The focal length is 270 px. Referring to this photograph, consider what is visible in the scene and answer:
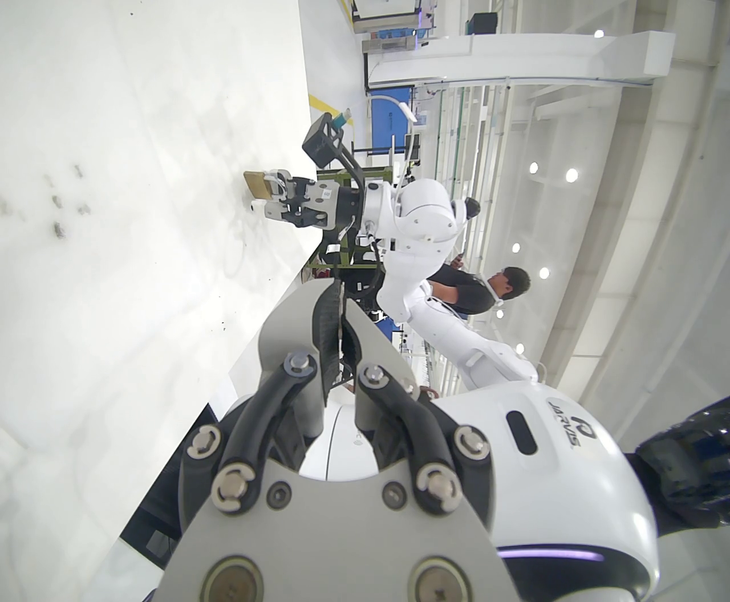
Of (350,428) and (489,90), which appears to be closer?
(350,428)

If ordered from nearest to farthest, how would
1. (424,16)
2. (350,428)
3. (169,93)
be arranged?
(169,93) < (350,428) < (424,16)

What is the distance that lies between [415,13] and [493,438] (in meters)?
5.80

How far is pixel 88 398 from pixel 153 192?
0.18m

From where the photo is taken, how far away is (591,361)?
153.30 inches

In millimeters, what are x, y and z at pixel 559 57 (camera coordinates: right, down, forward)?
(2953, -3387, 3378)

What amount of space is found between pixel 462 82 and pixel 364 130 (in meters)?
1.80

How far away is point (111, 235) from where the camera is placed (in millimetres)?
207

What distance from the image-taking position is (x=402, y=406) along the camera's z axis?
7.8 centimetres

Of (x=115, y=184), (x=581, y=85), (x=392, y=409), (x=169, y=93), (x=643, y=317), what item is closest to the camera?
(x=392, y=409)

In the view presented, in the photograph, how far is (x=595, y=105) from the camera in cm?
327.1

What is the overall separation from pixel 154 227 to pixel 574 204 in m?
5.12

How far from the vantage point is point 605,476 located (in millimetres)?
287

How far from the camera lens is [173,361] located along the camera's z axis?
0.28 m

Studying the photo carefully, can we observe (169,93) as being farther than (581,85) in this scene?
No

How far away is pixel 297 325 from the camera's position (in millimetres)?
101

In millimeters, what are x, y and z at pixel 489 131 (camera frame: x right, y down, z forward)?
(2585, -3090, 4709)

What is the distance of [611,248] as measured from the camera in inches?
126.89

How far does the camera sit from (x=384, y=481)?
6.1 centimetres

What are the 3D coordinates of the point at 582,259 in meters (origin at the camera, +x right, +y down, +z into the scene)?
(3.392, -0.636, 3.742)

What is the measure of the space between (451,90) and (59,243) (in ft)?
21.91

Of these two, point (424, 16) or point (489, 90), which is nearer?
point (424, 16)

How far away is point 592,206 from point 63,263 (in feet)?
16.47
